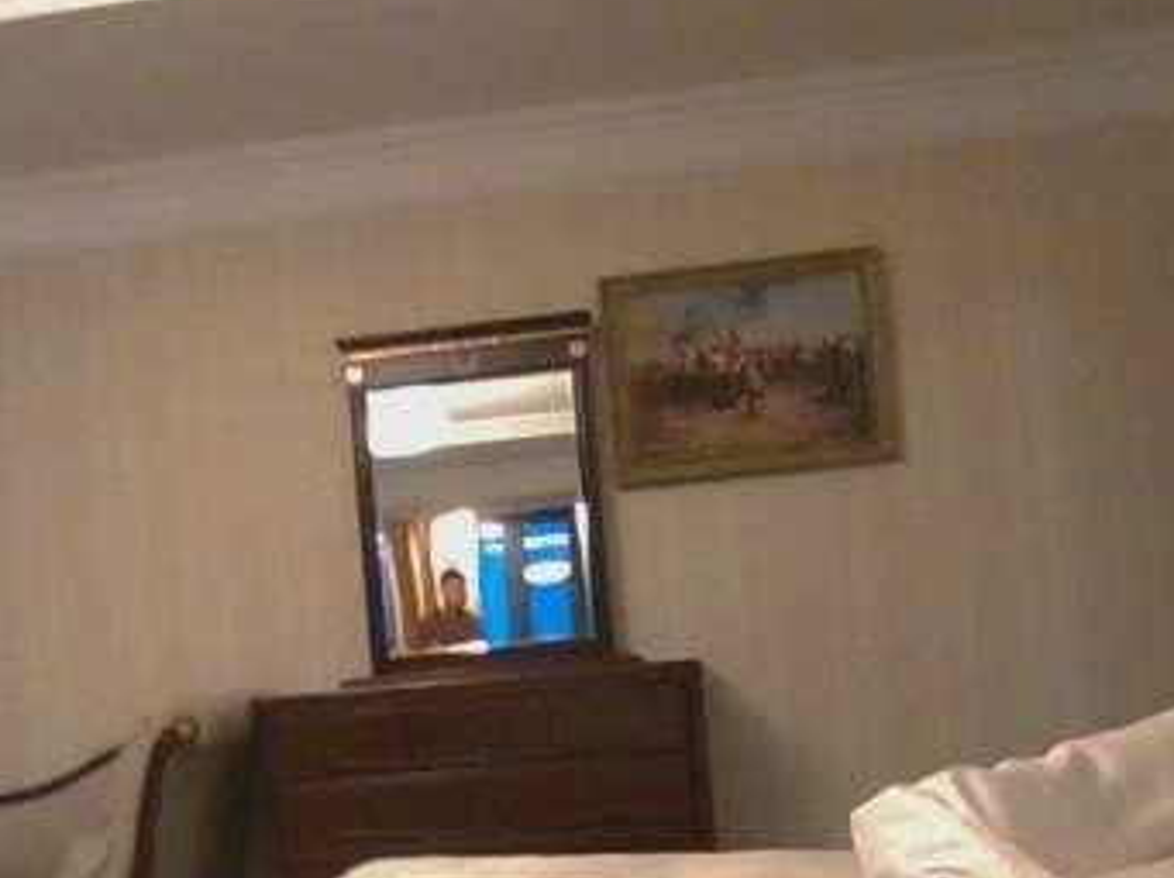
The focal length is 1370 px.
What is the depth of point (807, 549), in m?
3.622
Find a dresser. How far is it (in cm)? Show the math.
Location: (576, 752)
Opposite edges: (259, 798), (704, 745)
Size in pixels = √((704 - 259)² + (798 - 745)²) = 448 px
Physical size ≈ 107.7 cm
Distance = focal length × physical size / size in pixels = 1370 × 107.7 / 448 = 329.4 cm
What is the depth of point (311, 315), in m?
3.766
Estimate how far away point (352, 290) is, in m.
3.756
